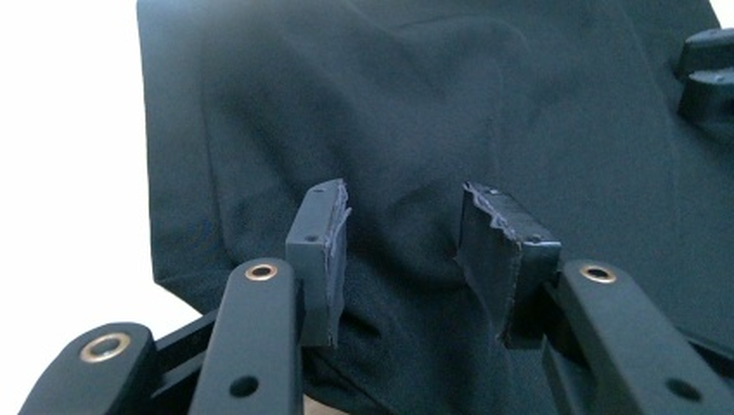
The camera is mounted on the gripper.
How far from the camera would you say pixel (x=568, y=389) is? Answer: Around 6.1 cm.
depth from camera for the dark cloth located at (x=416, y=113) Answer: Around 15.2 cm.
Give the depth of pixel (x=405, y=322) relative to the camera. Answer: Around 11.6 cm.
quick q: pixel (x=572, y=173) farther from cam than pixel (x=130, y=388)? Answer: Yes.
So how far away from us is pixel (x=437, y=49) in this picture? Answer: Around 16.4 cm.
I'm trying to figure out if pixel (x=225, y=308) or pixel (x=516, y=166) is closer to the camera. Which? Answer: Pixel (x=225, y=308).
